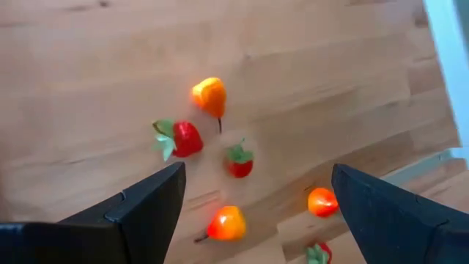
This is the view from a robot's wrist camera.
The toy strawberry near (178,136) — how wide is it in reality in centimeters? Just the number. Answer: 3.8
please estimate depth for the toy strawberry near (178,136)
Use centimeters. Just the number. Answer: 20.3
